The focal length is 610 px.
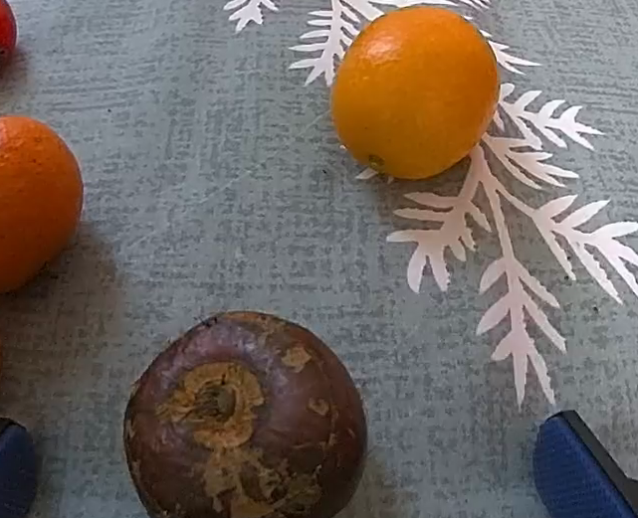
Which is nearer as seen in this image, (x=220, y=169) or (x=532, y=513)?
(x=532, y=513)

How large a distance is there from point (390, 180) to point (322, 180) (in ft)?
0.053

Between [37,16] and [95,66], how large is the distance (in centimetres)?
4.2

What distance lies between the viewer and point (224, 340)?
100 millimetres

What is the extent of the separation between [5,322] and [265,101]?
3.38 inches

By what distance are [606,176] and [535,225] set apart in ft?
0.097

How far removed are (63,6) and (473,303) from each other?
0.163m

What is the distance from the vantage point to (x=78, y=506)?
99 millimetres

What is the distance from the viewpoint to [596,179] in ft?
0.486

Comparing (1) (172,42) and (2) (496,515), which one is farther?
(1) (172,42)

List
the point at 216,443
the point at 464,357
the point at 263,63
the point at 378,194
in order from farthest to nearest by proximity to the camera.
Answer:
the point at 263,63
the point at 378,194
the point at 464,357
the point at 216,443

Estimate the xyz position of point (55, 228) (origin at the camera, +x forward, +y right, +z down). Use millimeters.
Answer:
(113, -52, -6)

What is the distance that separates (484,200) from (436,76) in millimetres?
33

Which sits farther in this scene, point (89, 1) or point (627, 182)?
point (89, 1)

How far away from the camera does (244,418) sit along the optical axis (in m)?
0.091

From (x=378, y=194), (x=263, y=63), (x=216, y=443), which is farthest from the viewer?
(x=263, y=63)

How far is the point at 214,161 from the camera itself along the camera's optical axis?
0.146 meters

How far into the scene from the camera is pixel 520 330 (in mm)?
124

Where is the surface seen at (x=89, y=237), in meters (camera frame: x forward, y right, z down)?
(0.133, -0.052, -0.005)

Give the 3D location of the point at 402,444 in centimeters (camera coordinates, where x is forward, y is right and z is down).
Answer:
(11.0, 1.6, 3.5)

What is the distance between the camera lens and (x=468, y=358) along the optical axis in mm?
120

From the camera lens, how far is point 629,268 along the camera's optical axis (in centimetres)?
13.3

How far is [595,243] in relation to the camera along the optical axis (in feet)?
0.449
